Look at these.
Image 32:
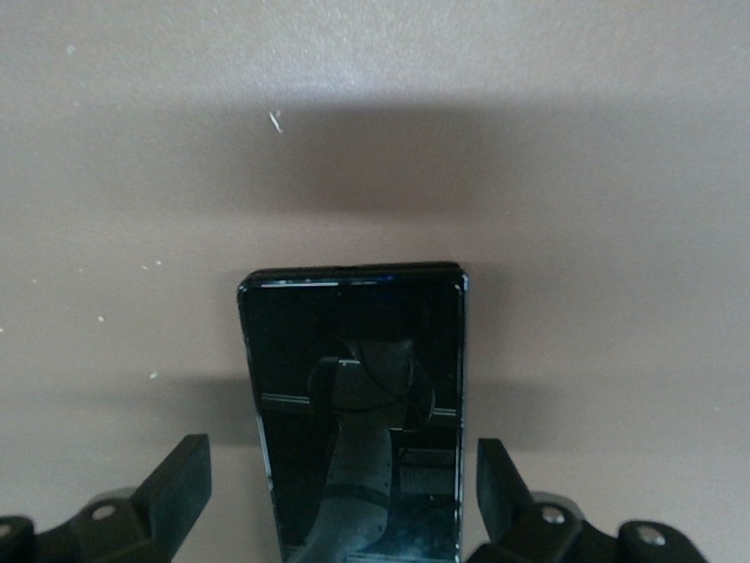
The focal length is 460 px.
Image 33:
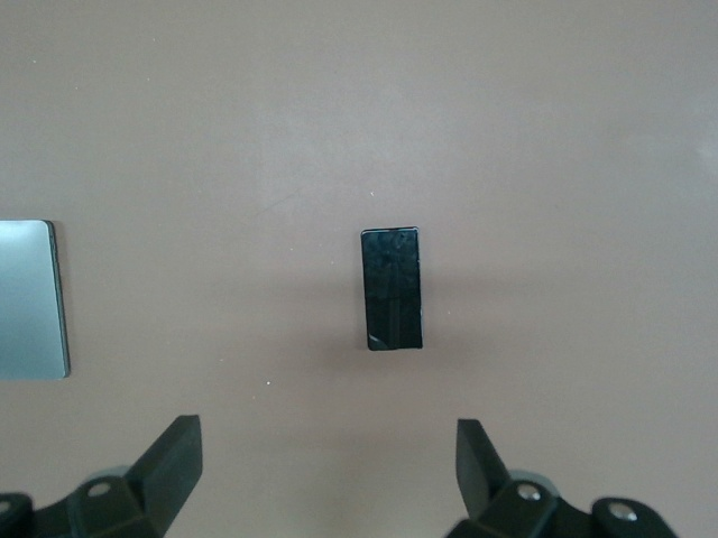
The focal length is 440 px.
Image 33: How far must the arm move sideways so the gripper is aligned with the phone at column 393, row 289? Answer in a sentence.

The horizontal offset in the image from the tool tip to the phone at column 393, row 289 is 5.4 cm right.

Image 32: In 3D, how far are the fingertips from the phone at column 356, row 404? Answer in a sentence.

Distance from the claw tips to the phone at column 356, row 404 is estimated at 2.4 cm.

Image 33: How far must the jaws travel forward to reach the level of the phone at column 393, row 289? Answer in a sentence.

The forward distance from the fingertips along the tool axis to the phone at column 393, row 289 is 39.2 cm.

